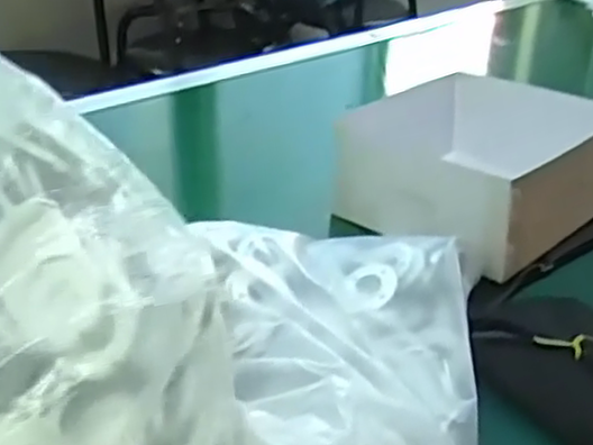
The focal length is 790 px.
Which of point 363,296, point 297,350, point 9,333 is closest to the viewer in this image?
point 9,333

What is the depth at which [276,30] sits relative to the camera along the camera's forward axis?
209.8 centimetres

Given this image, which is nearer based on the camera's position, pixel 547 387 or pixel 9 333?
pixel 9 333

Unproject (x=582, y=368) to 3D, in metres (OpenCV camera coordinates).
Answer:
(0.197, 0.100, 0.525)

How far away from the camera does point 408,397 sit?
0.456 m

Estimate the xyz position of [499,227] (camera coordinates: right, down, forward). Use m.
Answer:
(0.163, 0.005, 0.622)

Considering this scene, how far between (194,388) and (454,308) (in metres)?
0.206

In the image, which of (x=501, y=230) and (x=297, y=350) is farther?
(x=501, y=230)

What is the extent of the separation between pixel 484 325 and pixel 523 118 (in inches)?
12.79

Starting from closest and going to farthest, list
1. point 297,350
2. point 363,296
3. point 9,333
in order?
point 9,333 < point 297,350 < point 363,296

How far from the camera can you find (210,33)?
210.8 cm

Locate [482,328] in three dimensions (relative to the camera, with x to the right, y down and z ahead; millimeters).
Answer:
(138, 79, 571)

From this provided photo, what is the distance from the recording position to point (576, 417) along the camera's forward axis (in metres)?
0.496

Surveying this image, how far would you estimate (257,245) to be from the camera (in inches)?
24.03

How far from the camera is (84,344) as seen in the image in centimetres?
43.3

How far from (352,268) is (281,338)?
0.381 feet

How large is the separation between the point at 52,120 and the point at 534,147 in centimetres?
52.9

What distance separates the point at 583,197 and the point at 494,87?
0.523 ft

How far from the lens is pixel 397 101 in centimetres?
90.3

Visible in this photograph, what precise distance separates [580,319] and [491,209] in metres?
0.111

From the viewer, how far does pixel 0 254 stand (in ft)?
1.503

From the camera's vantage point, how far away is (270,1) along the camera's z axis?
1.914m
